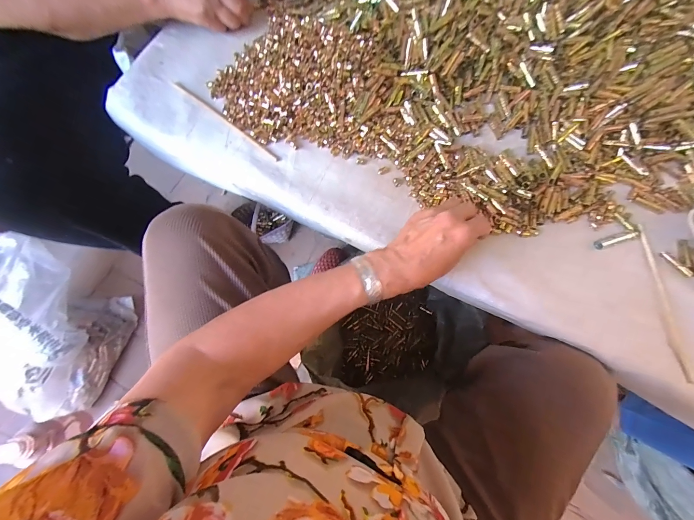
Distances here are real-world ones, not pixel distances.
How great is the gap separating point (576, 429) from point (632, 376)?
98mm

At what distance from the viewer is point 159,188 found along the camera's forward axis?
845 millimetres

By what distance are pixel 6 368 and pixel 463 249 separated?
1.124 metres

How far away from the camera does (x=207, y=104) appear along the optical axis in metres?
0.447

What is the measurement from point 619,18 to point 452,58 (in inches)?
9.57

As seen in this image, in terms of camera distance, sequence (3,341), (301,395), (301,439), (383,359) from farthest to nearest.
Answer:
(3,341) → (383,359) → (301,395) → (301,439)

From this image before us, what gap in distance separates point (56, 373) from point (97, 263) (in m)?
0.267

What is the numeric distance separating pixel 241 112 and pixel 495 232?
39.6cm

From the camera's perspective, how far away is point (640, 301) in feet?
1.199

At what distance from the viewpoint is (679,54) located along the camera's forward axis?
40.8 centimetres

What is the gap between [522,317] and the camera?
14.25 inches

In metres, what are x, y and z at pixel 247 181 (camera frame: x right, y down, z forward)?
(-0.143, -0.113, 0.426)

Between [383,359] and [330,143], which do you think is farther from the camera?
[383,359]

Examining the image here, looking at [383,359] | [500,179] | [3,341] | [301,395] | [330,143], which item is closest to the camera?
[301,395]

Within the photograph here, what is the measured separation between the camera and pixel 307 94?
1.375 feet

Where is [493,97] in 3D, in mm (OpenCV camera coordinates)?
(228, -253, 461)

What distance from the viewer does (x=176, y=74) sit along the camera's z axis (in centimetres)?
46.4

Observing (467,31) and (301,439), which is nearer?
(301,439)

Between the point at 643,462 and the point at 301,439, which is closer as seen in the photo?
the point at 301,439

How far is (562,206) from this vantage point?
399 mm

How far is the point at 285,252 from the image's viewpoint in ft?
2.749

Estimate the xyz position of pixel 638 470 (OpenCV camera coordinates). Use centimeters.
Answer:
(72.1, 52.1, 73.2)

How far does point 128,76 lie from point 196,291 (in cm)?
38.0
